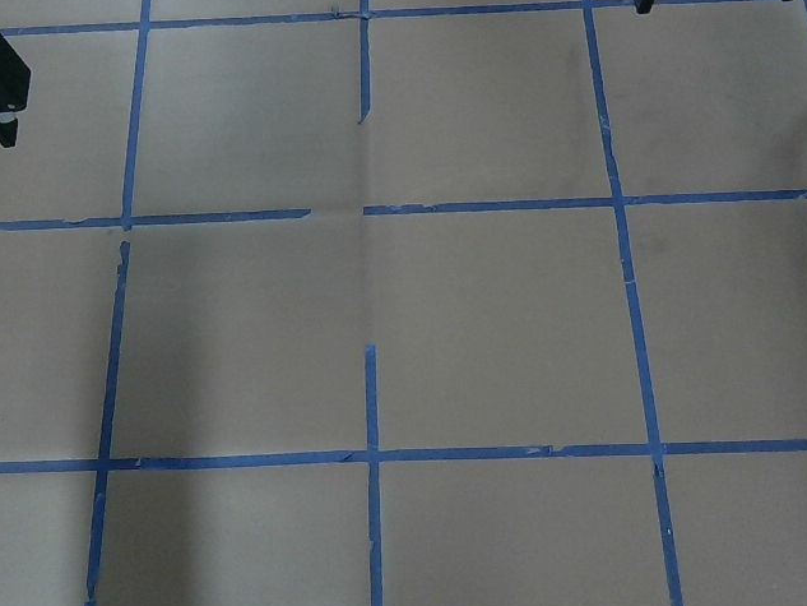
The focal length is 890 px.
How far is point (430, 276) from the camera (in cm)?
85.6
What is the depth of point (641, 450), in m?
0.773
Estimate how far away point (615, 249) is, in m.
0.854
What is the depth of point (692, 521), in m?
0.749
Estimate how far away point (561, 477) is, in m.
0.770
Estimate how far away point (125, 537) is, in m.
0.767
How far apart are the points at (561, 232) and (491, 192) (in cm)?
8.0
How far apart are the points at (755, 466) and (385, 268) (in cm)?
36.7
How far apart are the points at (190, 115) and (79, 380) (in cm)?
29.6
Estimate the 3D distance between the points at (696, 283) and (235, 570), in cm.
49.1
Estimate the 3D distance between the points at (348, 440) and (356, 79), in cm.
38.0
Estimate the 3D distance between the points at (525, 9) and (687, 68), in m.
0.181
